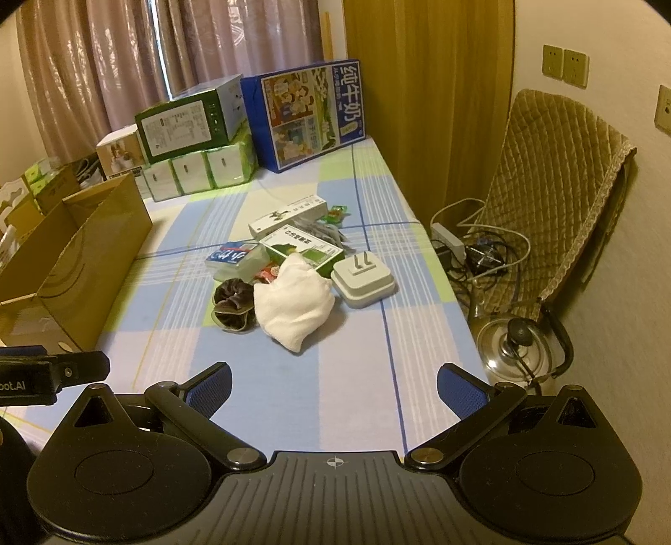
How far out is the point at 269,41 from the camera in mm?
1182

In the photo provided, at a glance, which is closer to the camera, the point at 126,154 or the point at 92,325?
the point at 92,325

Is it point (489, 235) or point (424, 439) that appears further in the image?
point (489, 235)

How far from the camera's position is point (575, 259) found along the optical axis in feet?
1.791

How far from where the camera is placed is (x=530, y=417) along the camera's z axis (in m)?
0.072

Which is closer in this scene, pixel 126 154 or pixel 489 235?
pixel 126 154

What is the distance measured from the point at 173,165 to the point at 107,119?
4.372ft

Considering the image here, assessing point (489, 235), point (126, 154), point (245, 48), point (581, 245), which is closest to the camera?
point (581, 245)

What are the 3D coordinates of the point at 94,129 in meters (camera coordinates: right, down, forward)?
(-1.379, -0.928, 1.235)

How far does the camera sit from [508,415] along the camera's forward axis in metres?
0.069

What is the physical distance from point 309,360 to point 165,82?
1680mm

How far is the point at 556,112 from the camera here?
0.515 metres

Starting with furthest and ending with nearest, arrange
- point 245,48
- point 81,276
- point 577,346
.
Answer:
point 245,48, point 577,346, point 81,276

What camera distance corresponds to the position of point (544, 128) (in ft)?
1.874

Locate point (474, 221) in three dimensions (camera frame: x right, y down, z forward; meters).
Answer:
(0.492, -0.242, 1.003)

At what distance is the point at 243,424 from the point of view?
27.7 centimetres

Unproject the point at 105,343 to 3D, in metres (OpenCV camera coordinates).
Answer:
(-0.327, 0.077, 0.360)

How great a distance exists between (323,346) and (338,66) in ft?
2.086

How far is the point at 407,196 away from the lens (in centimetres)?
96.4

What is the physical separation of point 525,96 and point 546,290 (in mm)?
515

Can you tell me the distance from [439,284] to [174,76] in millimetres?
1641

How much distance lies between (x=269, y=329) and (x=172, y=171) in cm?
50.7

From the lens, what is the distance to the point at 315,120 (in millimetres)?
645
